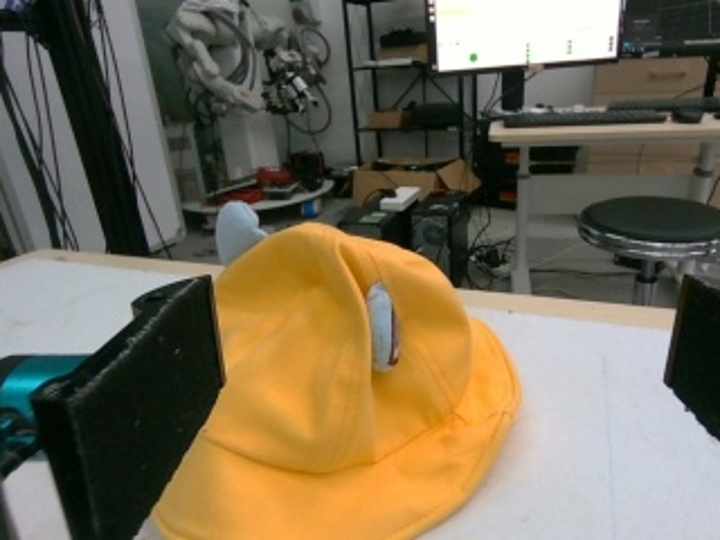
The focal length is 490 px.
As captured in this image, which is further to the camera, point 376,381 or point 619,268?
point 619,268

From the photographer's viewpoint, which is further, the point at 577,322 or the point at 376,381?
the point at 577,322

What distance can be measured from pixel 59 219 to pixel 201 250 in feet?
4.58

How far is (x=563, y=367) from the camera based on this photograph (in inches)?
12.60

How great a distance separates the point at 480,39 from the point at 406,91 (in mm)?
1860

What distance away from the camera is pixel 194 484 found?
0.695ft

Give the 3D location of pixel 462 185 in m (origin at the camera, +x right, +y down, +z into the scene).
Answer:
(0.549, -0.449, 2.577)

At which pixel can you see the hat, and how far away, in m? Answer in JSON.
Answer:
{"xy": [354, 383], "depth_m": 0.222}

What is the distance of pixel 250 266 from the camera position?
268 mm

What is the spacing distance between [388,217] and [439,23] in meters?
0.62

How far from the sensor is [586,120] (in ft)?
4.30

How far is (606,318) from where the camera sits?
40.6 centimetres

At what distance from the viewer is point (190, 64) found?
262.7 cm

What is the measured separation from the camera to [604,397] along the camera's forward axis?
289 mm

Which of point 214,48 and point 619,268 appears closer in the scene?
point 619,268

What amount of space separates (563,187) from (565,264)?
0.47 meters

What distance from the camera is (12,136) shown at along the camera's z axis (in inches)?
67.30

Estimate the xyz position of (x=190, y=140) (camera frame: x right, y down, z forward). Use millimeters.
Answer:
(-996, -764, 2946)
